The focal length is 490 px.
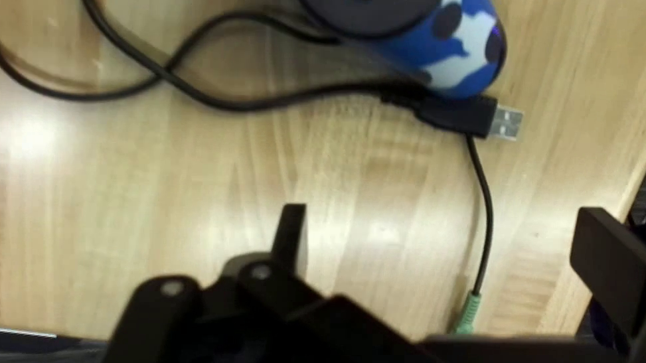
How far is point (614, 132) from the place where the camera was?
210mm

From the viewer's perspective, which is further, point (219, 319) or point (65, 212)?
point (65, 212)

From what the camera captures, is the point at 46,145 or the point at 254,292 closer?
the point at 254,292

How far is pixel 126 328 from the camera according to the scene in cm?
9.6

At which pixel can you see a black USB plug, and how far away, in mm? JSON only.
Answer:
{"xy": [457, 115], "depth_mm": 189}

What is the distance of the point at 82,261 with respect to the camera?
0.686 ft

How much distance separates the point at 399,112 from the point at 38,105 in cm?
13.7

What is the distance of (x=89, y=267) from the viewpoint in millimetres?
210

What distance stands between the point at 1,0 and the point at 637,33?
24.4cm

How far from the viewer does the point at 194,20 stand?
181 mm

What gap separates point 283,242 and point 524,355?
64 mm

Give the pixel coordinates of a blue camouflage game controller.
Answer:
(457,42)

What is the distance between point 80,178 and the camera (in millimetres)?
197

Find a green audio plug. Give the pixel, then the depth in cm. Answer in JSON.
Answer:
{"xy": [468, 314], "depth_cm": 22.9}

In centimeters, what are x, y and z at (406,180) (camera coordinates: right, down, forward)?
(3.6, 0.0, 20.9)

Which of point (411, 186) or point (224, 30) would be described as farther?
point (411, 186)

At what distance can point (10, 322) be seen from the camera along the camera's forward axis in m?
0.22

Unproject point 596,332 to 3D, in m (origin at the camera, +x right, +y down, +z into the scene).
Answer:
(0.303, 0.168, 0.526)

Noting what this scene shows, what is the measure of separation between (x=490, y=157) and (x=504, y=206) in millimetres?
25

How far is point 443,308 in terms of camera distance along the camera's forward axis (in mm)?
233
